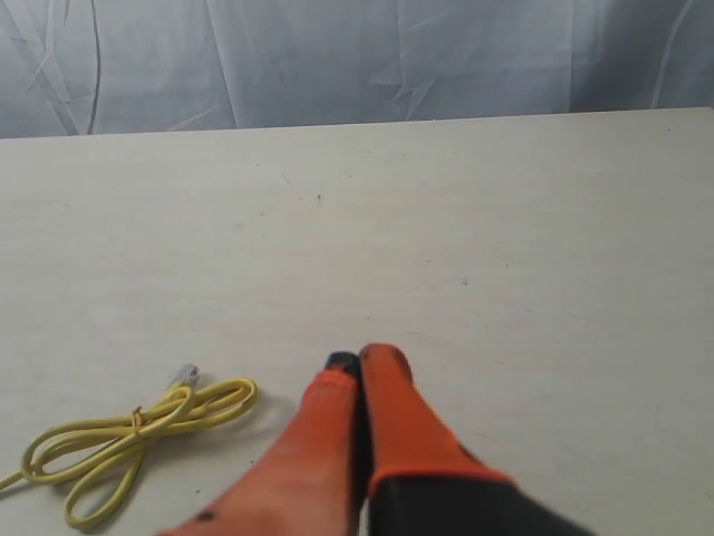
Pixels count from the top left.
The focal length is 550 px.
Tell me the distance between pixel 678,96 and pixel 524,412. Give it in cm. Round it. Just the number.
61
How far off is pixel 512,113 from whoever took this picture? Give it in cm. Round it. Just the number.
78
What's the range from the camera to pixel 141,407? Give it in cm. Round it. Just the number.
34
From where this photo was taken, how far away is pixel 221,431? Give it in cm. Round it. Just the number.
33
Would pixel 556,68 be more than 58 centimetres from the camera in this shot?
yes
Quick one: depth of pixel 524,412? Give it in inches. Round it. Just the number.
13
